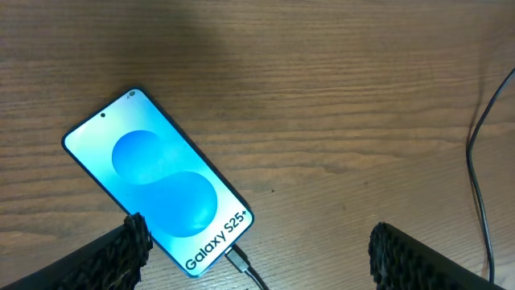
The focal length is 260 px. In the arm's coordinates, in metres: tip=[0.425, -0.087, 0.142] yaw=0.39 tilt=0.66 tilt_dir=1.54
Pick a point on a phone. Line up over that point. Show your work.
Phone: pixel (137, 153)
Spot straight below the gripper: (208, 204)
Gap right in the picture ≈ -0.061 m
Gap up in the picture ≈ 0.042 m
Picture right, in the arm's axes = (cos(yaw), sin(yaw)) = (cos(0.39), sin(0.39)) = (0.925, 0.380)
Picture up, in the arm's axes = (-sin(yaw), cos(yaw)) = (-0.380, 0.925)
Move = gap right × picture right + gap up × picture up = -0.061 × (0.925, 0.380) + 0.042 × (-0.380, 0.925) = (-0.072, 0.016) m
New position = tip + move = (0.425, -0.087) + (-0.072, 0.016) = (0.353, -0.071) m
Length of the move = √((-0.072)² + 0.016²) = 0.074 m
Lined up already (within 0.02 m)? 0.074 ≥ 0.02, so no
